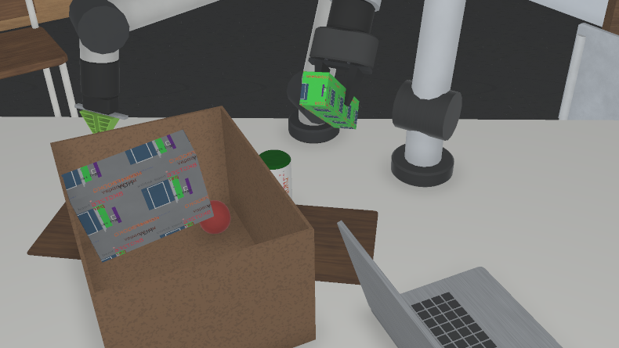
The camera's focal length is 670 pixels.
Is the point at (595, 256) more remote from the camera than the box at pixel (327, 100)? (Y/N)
Y
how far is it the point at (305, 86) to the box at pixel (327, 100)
~34 millimeters
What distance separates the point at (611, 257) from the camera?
~1196 millimeters
